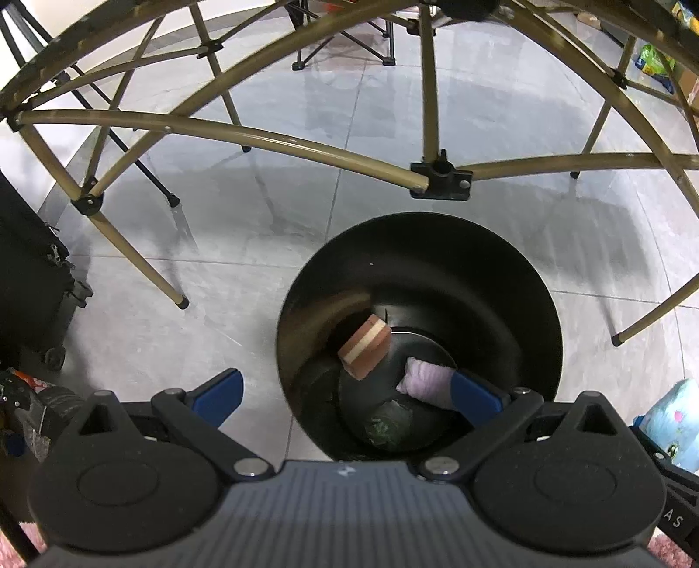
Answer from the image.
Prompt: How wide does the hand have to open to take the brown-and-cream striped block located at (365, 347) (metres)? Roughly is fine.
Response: about 0.08 metres

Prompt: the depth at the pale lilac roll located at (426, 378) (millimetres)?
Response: about 419 millimetres

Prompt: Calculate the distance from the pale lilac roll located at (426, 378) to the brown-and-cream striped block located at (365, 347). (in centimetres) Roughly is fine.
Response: about 10 centimetres

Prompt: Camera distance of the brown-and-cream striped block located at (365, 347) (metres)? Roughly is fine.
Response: about 0.40 metres

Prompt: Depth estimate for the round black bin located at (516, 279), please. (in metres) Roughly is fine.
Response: about 0.25 metres

